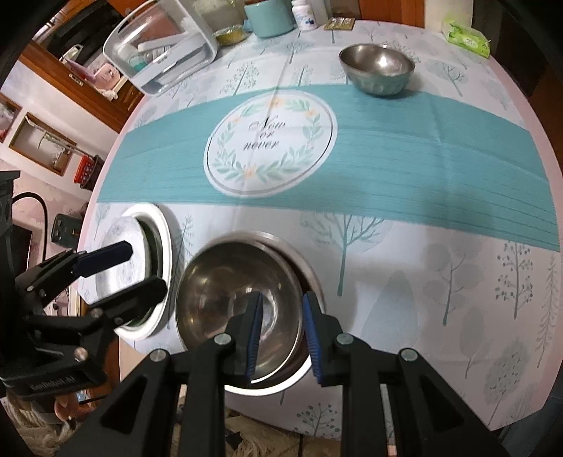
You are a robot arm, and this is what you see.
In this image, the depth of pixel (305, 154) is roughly 9.8 in.
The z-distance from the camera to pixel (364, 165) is 8.8 in.
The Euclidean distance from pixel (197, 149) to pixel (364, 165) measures 10.1 in.
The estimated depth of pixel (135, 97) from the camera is 38.7 in.
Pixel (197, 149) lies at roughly 12.2 in from the camera.
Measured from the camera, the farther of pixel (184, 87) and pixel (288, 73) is pixel (184, 87).
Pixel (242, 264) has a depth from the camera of 6.7 in.
